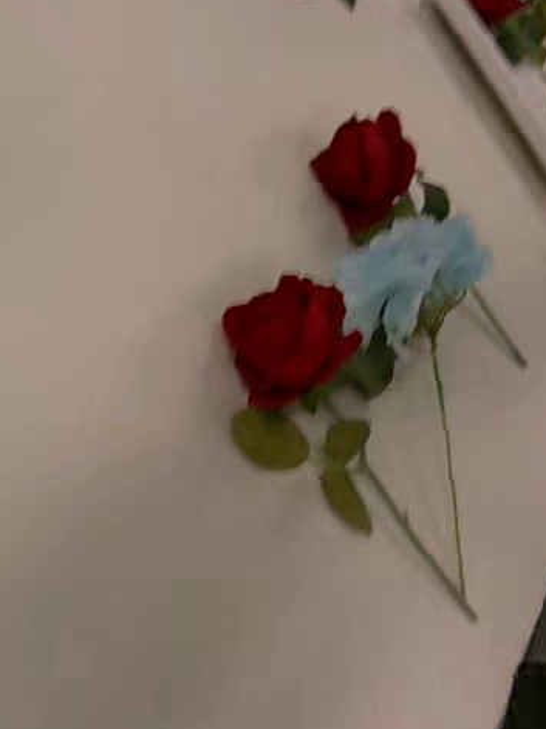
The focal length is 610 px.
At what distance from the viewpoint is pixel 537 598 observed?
0.545m

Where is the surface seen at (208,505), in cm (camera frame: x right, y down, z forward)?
(-4.1, 9.0, 38.1)

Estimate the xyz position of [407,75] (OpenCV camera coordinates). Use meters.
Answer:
(0.145, -0.313, 0.669)

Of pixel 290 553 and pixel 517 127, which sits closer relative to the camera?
pixel 290 553

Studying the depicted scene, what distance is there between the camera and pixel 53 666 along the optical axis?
30.3cm

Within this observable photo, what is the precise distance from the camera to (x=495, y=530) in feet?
1.766

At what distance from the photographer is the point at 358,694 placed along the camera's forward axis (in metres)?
0.406

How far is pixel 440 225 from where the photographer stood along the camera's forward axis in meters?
0.458

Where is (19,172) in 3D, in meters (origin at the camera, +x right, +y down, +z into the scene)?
(-0.158, -0.119, 0.371)

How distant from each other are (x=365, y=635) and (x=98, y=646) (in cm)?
19.6

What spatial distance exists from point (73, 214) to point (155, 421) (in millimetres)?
143

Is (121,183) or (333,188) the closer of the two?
(121,183)

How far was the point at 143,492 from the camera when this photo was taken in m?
0.359

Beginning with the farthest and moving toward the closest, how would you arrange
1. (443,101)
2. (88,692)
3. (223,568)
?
(443,101) → (223,568) → (88,692)

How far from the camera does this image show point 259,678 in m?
0.368

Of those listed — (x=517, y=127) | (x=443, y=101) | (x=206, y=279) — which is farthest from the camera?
(x=517, y=127)

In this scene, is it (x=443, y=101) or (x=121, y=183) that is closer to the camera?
(x=121, y=183)

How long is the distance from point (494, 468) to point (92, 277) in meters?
0.395

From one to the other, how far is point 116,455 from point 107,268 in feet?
0.399

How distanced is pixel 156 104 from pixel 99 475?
0.280 metres

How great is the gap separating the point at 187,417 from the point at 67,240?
13.5 centimetres

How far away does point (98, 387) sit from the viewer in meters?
0.361

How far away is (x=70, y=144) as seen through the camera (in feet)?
1.308
